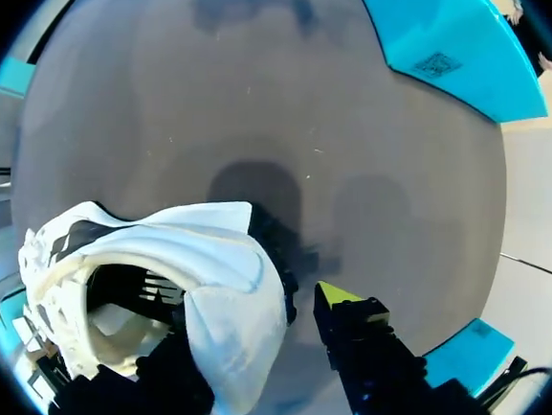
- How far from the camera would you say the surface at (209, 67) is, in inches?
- around 5.3 in
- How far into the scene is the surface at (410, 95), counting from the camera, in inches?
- around 6.0 in
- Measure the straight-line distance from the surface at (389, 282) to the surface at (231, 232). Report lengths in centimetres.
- around 16.6 cm
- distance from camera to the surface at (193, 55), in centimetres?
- around 13.1 cm
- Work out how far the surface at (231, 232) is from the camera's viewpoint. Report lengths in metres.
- around 0.100 m
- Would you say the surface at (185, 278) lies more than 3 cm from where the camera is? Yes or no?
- yes
